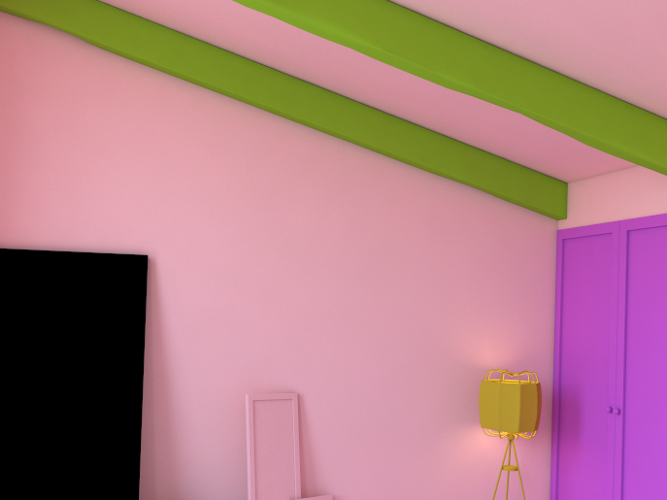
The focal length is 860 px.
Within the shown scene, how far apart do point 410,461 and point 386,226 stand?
176 centimetres

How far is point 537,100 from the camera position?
472 cm

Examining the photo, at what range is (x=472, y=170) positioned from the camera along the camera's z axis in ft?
21.3

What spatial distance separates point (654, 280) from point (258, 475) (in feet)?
9.67

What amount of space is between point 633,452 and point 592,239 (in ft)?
5.17

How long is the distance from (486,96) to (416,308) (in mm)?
2189

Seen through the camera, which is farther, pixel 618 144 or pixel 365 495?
pixel 365 495

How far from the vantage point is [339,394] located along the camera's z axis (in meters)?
6.24

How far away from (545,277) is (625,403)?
1.29m

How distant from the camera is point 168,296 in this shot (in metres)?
5.95

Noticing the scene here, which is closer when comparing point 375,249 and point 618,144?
point 618,144

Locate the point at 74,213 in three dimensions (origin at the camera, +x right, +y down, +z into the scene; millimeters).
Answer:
(-1742, -247, 5818)

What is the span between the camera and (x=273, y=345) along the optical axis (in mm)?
6136

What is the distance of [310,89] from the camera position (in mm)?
6178

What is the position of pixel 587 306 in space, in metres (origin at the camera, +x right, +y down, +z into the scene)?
(1.89, 0.42, 6.36)

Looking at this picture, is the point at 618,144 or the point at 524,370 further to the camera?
the point at 524,370

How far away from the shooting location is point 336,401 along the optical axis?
245 inches

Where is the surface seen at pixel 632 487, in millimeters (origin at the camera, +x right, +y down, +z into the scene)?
(2002, 1592, 5698)

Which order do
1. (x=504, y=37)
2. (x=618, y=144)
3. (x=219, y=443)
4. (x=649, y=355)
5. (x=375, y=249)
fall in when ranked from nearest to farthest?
(x=504, y=37) < (x=618, y=144) < (x=649, y=355) < (x=219, y=443) < (x=375, y=249)

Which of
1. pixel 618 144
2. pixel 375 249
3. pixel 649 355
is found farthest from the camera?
pixel 375 249

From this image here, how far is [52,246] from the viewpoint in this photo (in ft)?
18.9

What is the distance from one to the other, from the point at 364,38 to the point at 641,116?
1.68 m

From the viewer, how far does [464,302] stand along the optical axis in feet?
21.5
